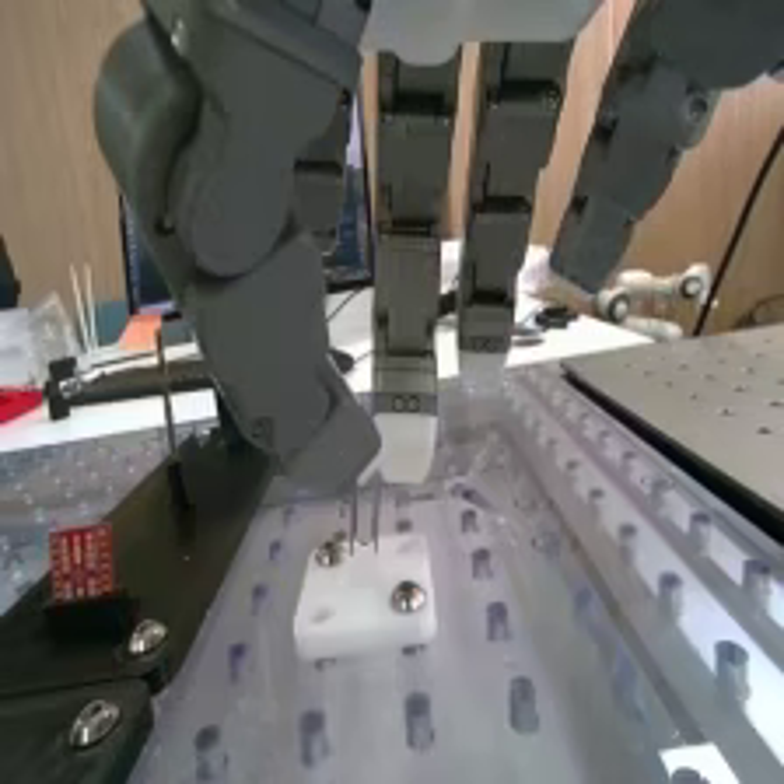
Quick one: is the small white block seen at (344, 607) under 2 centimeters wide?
no
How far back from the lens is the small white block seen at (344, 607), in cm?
13.4
